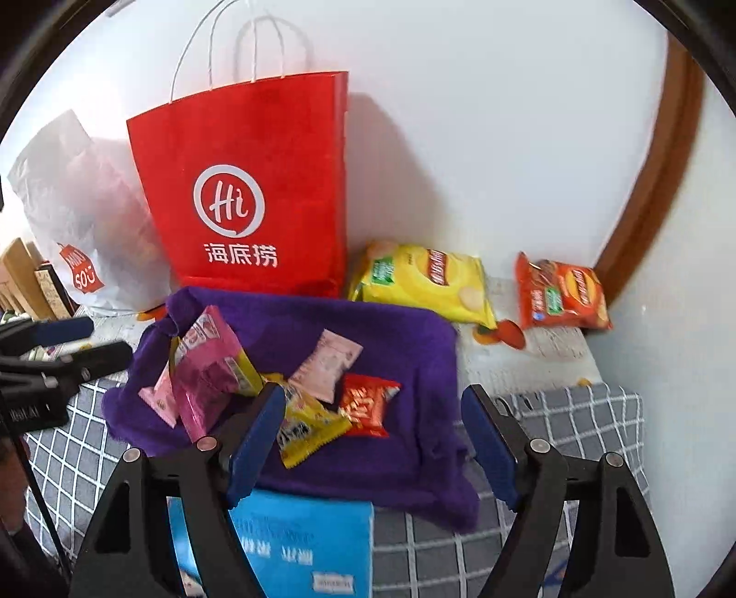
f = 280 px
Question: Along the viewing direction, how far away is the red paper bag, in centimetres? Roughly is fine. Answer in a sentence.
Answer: Measured from the camera, the red paper bag is 23 cm away.

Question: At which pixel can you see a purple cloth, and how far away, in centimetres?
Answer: (396,341), 31 cm

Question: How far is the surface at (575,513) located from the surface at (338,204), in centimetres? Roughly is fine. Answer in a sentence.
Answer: The actual distance between the surface at (575,513) and the surface at (338,204) is close to 41 cm.

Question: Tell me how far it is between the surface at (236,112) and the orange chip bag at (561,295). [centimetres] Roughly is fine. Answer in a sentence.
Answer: Measured point to point, the surface at (236,112) and the orange chip bag at (561,295) are 46 cm apart.

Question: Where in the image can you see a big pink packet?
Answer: (212,368)

